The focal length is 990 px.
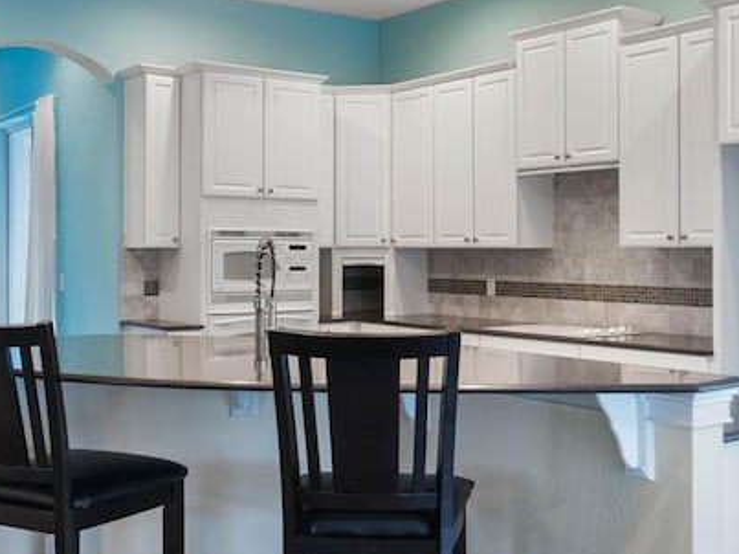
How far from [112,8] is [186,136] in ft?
2.93

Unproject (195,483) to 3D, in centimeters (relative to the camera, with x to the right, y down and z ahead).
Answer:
(-52, 62, 299)

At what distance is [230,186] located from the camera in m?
5.55

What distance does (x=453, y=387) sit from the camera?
2.05 m

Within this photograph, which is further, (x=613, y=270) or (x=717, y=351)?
(x=613, y=270)

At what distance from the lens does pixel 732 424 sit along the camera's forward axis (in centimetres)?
242

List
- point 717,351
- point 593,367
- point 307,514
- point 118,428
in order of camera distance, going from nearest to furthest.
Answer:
point 307,514 < point 593,367 < point 118,428 < point 717,351

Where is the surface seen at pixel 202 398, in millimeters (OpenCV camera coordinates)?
(-492, 359, 2940)

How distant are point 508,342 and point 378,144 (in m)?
1.74

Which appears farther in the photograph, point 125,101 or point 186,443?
point 125,101

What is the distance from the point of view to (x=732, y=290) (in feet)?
13.6

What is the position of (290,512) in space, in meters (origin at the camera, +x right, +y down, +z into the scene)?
(-0.17, 0.51, 2.17)

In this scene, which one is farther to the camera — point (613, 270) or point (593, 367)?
point (613, 270)

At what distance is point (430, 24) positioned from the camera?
6.39 m

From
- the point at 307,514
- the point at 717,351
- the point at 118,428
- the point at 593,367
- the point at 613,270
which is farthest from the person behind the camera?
the point at 613,270

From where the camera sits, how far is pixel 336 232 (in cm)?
618

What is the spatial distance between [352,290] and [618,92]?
7.90ft

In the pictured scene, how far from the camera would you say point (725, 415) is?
2.26 meters

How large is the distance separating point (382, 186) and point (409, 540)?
4.26 metres

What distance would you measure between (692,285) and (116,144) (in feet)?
11.1

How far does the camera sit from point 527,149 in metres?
5.22

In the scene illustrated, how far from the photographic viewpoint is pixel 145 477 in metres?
2.50

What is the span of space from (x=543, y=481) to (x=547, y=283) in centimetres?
308
